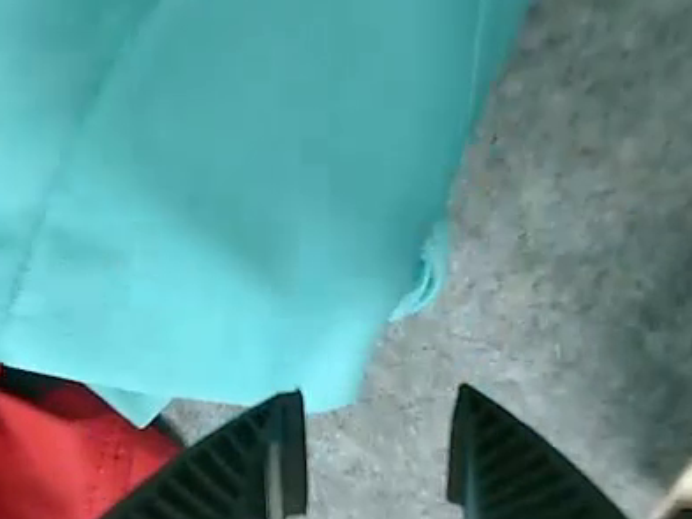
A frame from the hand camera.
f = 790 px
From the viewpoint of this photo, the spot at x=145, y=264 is eighteen centimetres away.
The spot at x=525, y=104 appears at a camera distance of eighteen centimetres.
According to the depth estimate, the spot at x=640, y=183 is eighteen centimetres from the camera.
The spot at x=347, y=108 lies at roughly seventeen centimetres from the camera.
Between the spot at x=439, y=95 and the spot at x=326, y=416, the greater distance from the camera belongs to the spot at x=326, y=416.
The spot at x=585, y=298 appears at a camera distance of nineteen centimetres.
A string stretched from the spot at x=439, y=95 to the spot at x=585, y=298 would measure six centimetres.
